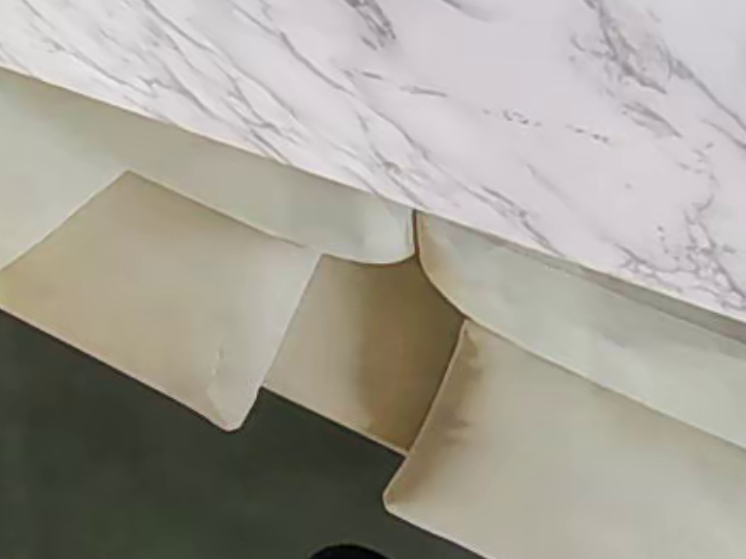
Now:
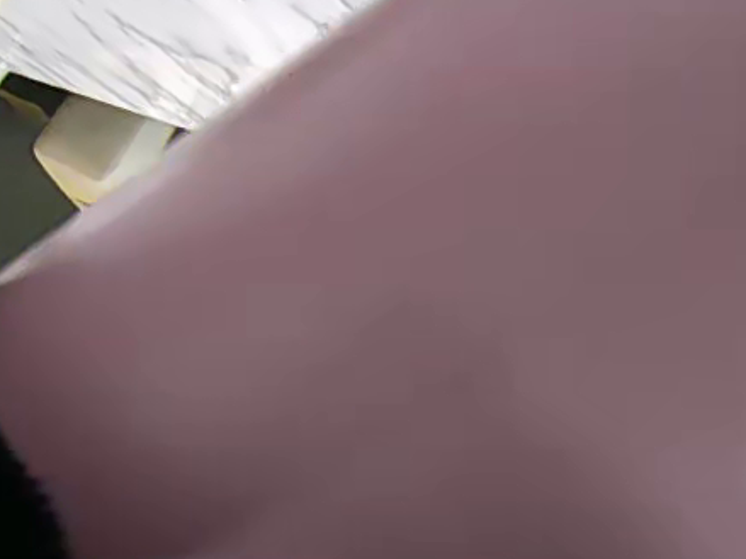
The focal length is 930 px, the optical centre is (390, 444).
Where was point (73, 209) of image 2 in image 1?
out of view
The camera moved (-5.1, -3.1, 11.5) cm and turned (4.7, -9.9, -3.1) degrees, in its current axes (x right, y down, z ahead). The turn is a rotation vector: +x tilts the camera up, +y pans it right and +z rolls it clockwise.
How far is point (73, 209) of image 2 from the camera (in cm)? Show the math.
In image 1: out of view, so can't triangulate
Depth by eye ≈ 76.5 cm
